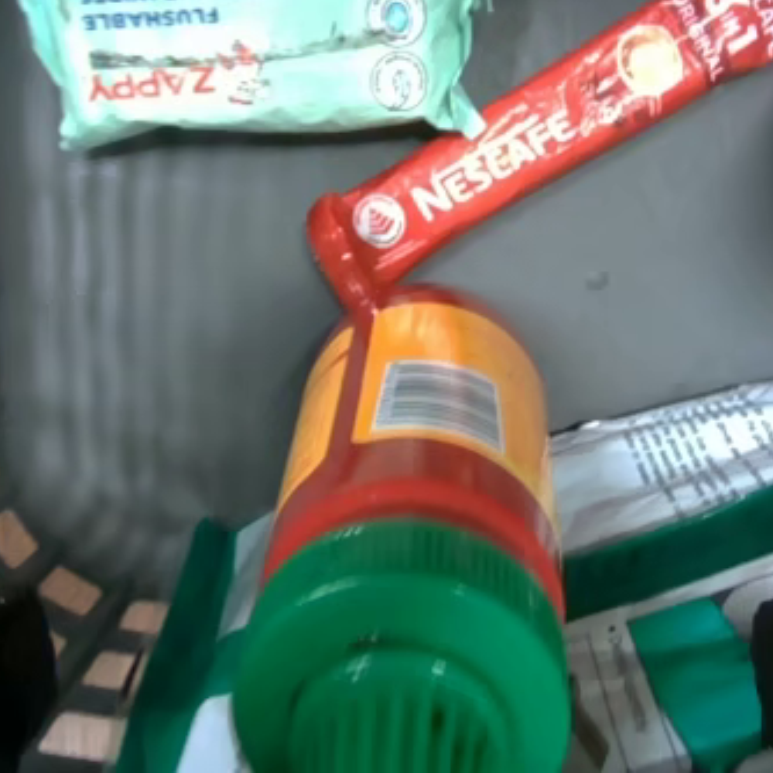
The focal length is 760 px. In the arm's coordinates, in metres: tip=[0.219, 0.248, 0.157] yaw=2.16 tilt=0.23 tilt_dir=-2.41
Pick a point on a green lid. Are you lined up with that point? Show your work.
Green lid: pixel (405, 667)
Spot straight below the gripper: (408, 623)
Gap right in the image ~ -0.001 m
Gap up in the image ~ -0.004 m
Image right, in the arm's axes = (cos(yaw), sin(yaw)) = (cos(2.16), sin(2.16)) = (-0.556, 0.831)
Image up, in the arm's axes = (-sin(yaw), cos(yaw)) = (-0.831, -0.556)
Move = gap right * image right + gap up * image up = -0.001 * (-0.556, 0.831) + (-0.004) * (-0.831, -0.556) = (0.004, 0.001) m
New position = tip + move = (0.219, 0.248) + (0.004, 0.001) = (0.223, 0.249) m
Distance to move = sqrt(0.004**2 + 0.001**2) = 0.004 m
Lined up (within 0.02 m)? 0.004 < 0.02, so yes
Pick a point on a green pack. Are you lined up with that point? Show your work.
Green pack: pixel (298, 33)
Spot straight below the gripper: (408, 623)
Gap right in the image ~ -0.032 m
Gap up in the image ~ 0.089 m
Image right, in the arm's axes = (cos(yaw), sin(yaw)) = (cos(2.16), sin(2.16)) = (-0.556, 0.831)
Image up, in the arm's axes = (-sin(yaw), cos(yaw)) = (-0.831, -0.556)
Move = gap right * image right + gap up * image up = -0.032 * (-0.556, 0.831) + 0.089 * (-0.831, -0.556) = (-0.056, -0.076) m
New position = tip + move = (0.219, 0.248) + (-0.056, -0.076) = (0.163, 0.172) m
Distance to move = sqrt((-0.056)**2 + (-0.076)**2) = 0.094 m
Lined up (within 0.02 m)? 0.094 >= 0.02, so no
